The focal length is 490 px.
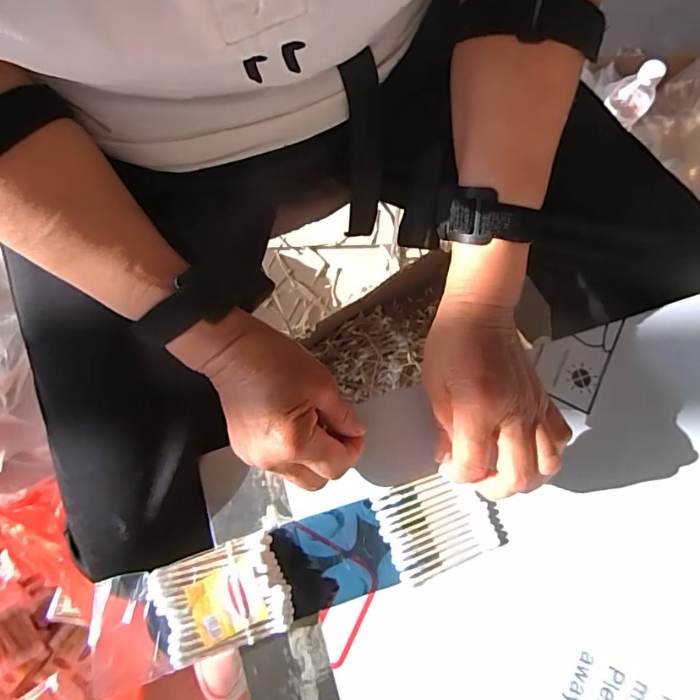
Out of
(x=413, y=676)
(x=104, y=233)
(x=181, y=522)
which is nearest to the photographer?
(x=104, y=233)

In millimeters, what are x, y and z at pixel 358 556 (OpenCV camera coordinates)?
(7, 143, 351)

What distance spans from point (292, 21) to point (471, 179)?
157 millimetres

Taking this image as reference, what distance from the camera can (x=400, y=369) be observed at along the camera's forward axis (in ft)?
2.429

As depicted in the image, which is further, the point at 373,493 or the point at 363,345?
the point at 363,345

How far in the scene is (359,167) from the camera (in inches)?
14.48

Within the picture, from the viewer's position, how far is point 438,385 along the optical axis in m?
0.325

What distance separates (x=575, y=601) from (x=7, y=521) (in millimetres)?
591

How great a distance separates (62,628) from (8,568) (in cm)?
11.2

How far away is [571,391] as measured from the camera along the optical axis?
14.62 inches

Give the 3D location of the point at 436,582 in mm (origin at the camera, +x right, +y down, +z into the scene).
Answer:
(60, 159, 346)

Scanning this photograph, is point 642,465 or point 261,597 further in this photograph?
point 642,465

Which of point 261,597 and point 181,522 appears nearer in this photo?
point 261,597

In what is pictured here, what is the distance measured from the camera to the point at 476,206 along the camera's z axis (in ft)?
0.978

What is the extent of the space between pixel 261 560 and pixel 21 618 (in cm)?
53.2

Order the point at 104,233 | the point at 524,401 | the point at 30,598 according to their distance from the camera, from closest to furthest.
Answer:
the point at 104,233
the point at 524,401
the point at 30,598

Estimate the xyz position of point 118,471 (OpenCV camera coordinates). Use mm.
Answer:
(-155, 81, 339)

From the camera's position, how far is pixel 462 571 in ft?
1.137

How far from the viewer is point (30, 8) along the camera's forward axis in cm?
15.1

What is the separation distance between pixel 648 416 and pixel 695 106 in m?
0.787

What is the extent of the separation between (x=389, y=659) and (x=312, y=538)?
0.092m

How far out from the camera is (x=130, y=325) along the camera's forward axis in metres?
0.316

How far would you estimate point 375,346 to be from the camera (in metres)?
0.749
